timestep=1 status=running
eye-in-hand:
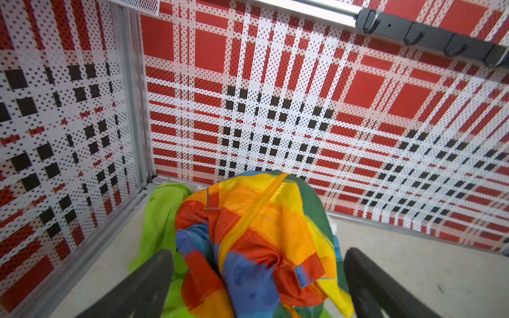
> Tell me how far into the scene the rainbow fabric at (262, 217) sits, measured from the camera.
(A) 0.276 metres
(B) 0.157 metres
A
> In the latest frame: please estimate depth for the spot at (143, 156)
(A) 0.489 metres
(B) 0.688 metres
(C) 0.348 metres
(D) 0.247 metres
A
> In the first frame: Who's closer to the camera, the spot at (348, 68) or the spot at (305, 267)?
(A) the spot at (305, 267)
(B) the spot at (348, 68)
A
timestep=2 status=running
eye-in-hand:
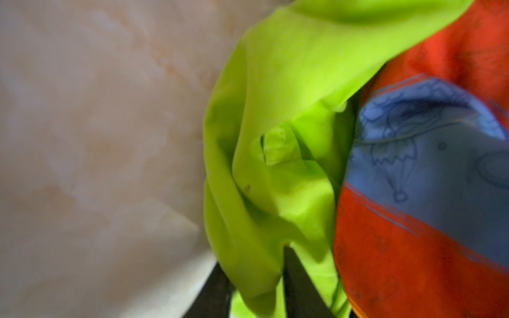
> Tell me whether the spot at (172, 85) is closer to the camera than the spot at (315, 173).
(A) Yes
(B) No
A
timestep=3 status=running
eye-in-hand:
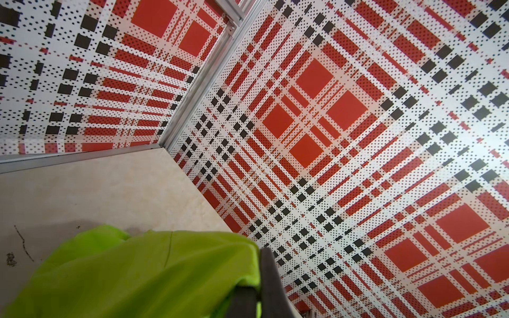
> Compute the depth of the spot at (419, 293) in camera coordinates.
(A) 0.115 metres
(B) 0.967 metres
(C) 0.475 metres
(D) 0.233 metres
C
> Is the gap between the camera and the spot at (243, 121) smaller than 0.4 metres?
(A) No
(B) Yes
A
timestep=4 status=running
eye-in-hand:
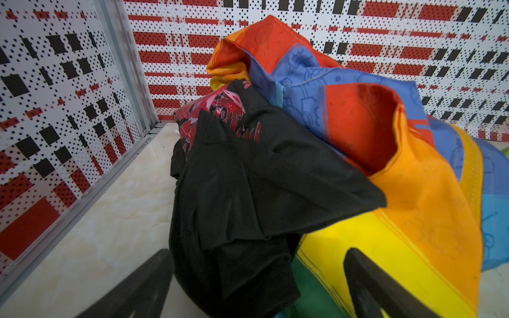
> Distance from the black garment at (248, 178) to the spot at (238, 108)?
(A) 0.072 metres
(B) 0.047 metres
A
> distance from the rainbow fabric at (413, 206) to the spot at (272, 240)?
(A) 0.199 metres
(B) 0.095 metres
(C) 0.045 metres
B
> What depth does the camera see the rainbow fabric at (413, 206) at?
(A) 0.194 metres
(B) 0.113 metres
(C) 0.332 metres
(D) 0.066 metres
B
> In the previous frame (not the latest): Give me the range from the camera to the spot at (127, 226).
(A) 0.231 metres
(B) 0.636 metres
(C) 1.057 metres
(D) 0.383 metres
D
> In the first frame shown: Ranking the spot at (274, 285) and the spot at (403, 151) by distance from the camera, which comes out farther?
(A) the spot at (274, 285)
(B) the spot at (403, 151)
B
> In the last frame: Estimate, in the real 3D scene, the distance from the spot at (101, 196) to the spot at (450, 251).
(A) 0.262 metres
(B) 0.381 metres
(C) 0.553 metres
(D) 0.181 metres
B
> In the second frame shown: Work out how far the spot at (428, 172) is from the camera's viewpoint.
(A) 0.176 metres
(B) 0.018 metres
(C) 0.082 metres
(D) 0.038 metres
C
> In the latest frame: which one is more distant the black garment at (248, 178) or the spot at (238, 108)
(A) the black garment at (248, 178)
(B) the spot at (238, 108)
B
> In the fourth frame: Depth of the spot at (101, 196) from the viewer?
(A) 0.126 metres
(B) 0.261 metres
B
